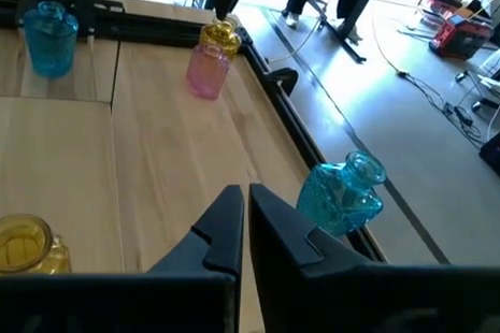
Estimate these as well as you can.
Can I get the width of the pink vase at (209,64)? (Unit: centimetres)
Around 6.4cm, I'd say.

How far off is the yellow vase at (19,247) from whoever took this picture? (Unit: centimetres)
Around 19.3cm.

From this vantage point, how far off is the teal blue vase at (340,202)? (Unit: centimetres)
The camera is 38.9cm from the teal blue vase at (340,202).

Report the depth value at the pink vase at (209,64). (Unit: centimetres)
Maybe 56.9cm.

